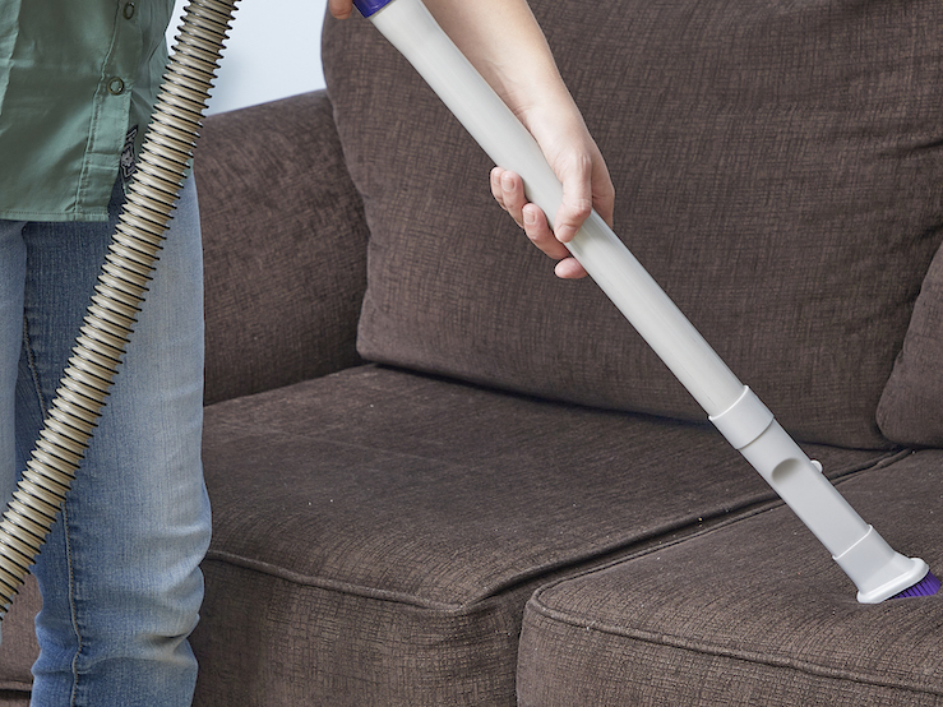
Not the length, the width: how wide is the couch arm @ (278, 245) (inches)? Roughly 7.7in.
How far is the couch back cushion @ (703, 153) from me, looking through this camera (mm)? Maybe 2556mm.
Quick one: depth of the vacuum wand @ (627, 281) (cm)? Looks like 193.3cm.
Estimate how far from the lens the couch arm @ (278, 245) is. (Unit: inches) Estimated at 111.1in.
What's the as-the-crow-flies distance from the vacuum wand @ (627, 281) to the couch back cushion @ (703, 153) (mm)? Estimated: 652mm.
